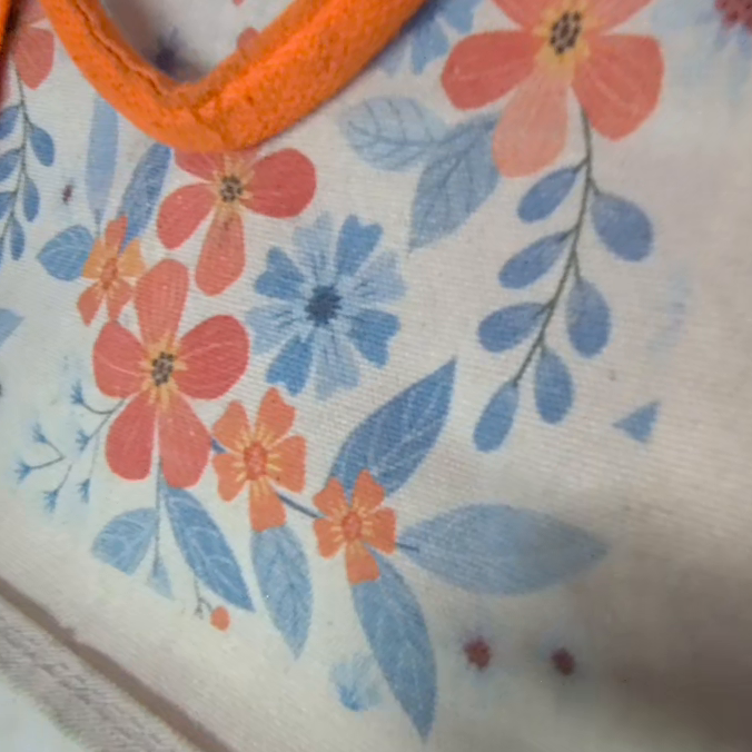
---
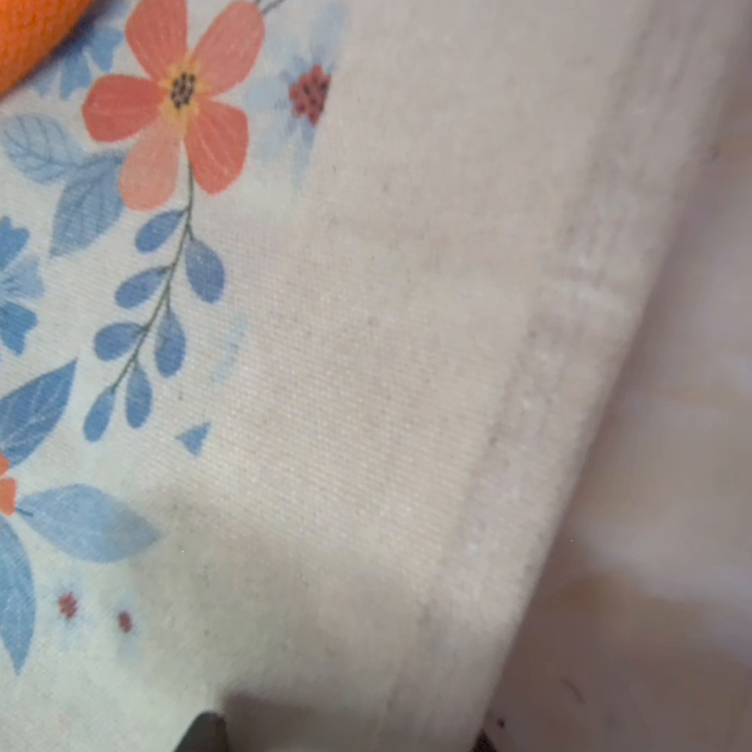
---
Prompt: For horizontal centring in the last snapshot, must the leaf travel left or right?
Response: Right

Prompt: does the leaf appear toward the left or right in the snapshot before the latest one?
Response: Right

